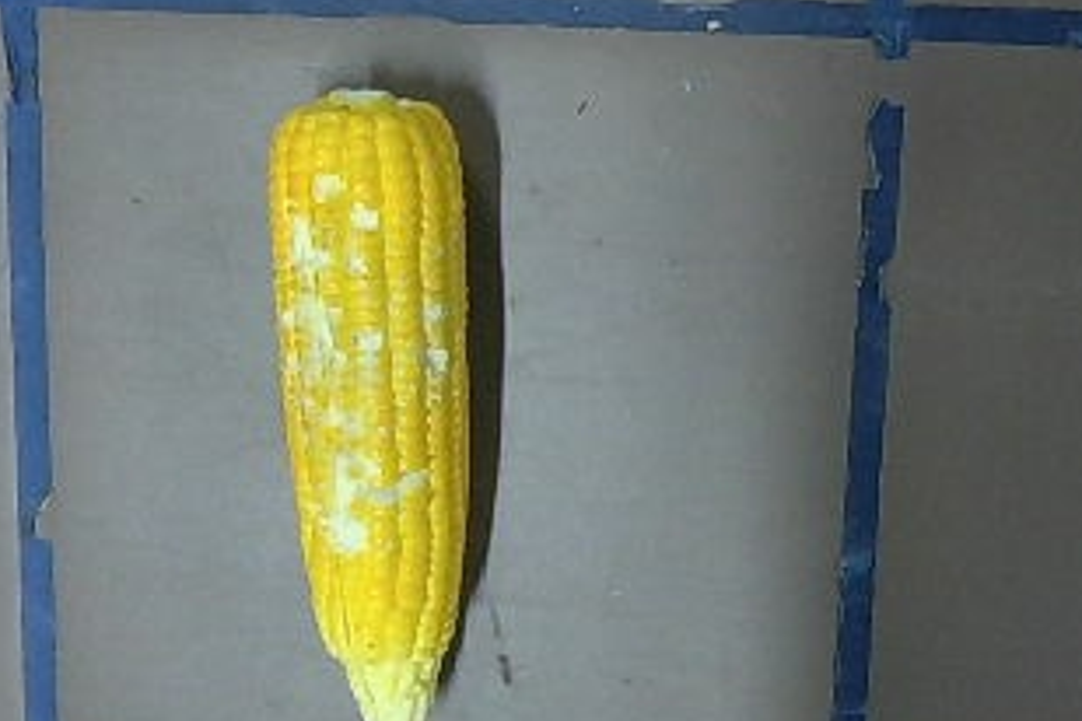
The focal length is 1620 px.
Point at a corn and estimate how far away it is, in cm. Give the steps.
Position in the image: (362, 187)
Edge pixels: (285, 421), (468, 417)
Size in pixels = √((468 − 285)² + (421 − 417)²) = 183 px
True size ≈ 4.7 cm
Distance from the camera = focal length × true size ÷ size in pixels = 1620 × 4.7 ÷ 183 = 41.6 cm
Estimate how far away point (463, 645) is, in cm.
48.0
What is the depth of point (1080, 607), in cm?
47.4
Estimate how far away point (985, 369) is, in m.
0.461
